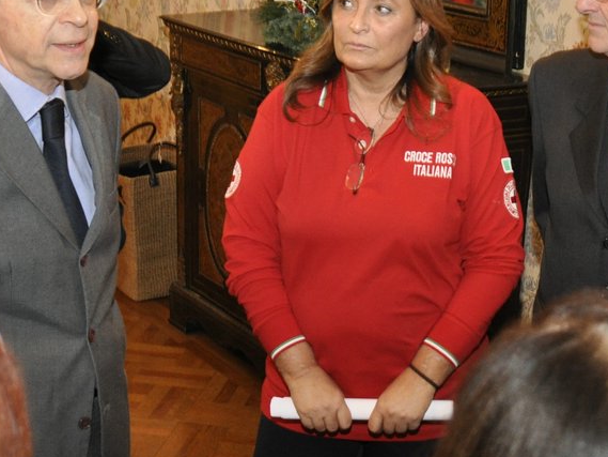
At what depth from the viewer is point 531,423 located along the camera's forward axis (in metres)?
1.00

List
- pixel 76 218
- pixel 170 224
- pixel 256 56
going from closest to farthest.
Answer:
pixel 76 218 → pixel 256 56 → pixel 170 224

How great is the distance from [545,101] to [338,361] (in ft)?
2.88

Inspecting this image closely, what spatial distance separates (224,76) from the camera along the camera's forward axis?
4.93 m

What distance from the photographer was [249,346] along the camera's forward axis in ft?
16.5

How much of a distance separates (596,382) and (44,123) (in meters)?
1.70

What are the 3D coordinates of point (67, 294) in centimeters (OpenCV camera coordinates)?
(-45, 13, 242)

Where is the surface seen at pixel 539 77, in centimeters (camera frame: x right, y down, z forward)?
(59, -38, 308)

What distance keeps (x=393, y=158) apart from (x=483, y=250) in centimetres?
29

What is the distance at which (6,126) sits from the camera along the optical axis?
2.38 m

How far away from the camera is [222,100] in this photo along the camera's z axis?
16.3ft

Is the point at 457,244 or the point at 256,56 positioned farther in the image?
the point at 256,56

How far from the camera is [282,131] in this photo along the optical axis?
2677 mm

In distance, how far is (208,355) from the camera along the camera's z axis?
5.31 meters

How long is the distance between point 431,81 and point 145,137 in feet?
15.1

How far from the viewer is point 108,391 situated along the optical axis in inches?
100

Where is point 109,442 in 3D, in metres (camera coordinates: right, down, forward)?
(-0.40, 0.44, 2.56)

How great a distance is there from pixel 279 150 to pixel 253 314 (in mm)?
358

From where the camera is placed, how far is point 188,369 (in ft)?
17.0

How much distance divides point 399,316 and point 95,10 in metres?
0.88

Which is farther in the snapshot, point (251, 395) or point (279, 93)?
point (251, 395)

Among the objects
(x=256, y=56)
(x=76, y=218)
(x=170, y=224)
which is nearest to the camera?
(x=76, y=218)
